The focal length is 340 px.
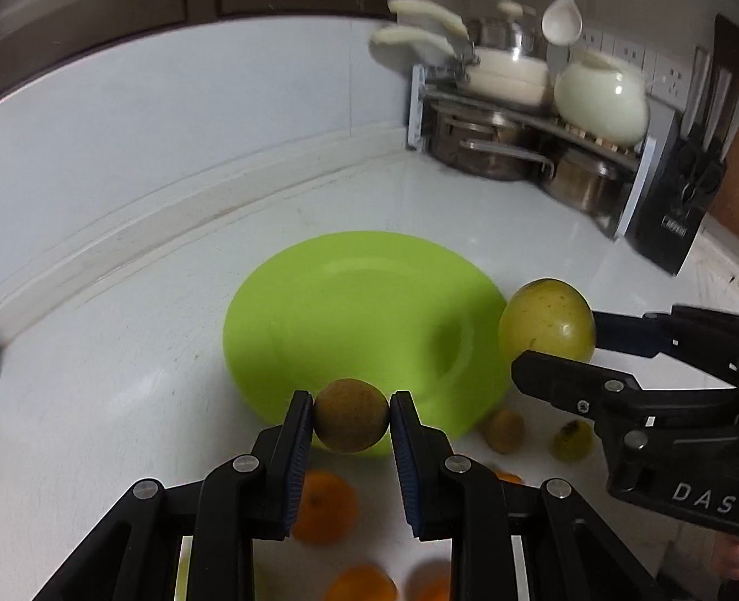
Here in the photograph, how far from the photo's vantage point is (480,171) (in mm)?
498

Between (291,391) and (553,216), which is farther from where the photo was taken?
(553,216)

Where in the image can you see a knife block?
(678, 216)

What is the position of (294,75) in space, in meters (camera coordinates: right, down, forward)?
(-0.094, -0.297, 0.367)

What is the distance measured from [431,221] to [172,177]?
31.0 cm

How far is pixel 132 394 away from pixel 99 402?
0.109 ft

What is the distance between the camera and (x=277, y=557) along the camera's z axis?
0.14 m

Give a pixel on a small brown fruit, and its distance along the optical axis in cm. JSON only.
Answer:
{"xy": [351, 421], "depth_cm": 10.7}

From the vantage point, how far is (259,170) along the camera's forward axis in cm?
39.8

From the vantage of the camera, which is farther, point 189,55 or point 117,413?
point 189,55

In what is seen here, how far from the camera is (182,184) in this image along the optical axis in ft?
1.11

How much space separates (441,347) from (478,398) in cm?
5.4

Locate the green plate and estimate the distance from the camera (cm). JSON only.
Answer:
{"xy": [355, 304], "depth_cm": 27.2}

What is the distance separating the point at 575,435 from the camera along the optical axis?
0.556ft

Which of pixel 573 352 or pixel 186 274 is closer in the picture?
pixel 573 352

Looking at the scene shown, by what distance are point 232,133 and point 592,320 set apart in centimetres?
40.9

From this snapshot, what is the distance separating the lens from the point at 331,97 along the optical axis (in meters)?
0.43

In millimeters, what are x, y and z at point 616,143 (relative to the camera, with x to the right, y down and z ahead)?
(348, -221, 341)

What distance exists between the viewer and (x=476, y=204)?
0.43m

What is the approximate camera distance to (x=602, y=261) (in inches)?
14.08
